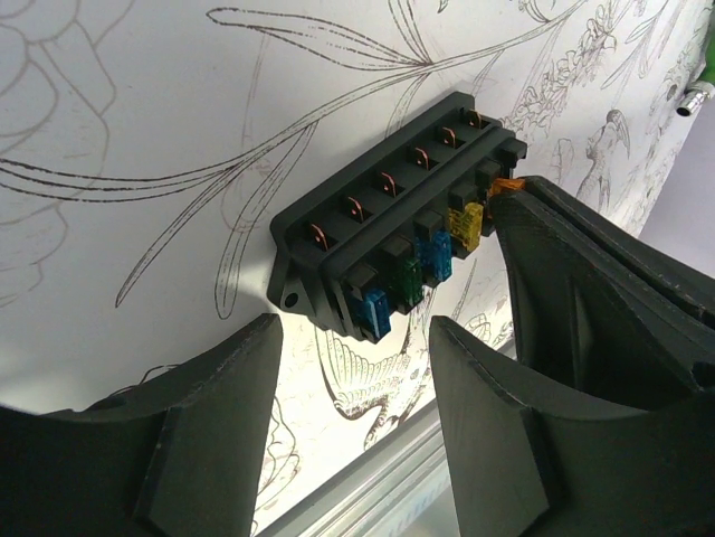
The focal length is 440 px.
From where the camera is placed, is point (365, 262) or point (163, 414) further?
point (365, 262)

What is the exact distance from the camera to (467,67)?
167 mm

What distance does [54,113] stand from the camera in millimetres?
84

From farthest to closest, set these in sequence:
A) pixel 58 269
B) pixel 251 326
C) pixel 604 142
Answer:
pixel 604 142 > pixel 251 326 > pixel 58 269

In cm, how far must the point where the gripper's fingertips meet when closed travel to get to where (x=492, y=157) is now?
8.1

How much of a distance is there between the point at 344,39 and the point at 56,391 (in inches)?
4.74

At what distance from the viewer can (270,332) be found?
135mm

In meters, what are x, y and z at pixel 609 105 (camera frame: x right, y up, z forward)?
(0.170, 0.111, 0.292)

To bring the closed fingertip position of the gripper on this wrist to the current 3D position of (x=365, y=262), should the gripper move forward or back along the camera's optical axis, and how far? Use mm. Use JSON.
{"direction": "back", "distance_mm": 20}

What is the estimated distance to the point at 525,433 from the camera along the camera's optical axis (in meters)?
0.066

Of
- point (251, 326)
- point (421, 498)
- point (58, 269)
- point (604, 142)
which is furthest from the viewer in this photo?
point (421, 498)

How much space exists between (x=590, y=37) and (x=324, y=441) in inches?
9.88

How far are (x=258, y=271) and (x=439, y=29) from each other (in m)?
0.101

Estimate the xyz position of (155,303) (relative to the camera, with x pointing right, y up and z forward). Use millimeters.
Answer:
(-55, -9, 118)

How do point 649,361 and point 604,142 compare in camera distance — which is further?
point 604,142

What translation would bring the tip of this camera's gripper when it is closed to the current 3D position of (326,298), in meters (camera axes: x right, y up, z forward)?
(-0.003, 0.009, -0.016)

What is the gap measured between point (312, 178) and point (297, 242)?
0.021 meters

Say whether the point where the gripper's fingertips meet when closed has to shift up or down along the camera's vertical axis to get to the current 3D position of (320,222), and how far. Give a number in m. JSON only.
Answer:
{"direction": "up", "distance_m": 0.033}

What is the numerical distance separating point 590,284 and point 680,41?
328mm

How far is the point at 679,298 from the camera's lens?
0.130 m

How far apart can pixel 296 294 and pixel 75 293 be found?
66 millimetres

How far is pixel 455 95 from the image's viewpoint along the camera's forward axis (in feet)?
0.547

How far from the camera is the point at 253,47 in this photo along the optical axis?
0.346 feet

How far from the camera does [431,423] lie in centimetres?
32.5

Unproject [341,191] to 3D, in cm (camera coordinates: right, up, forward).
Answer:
(-0.5, 2.5, 14.0)

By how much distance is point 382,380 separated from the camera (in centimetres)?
23.4

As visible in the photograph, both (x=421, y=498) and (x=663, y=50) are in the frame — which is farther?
(x=421, y=498)
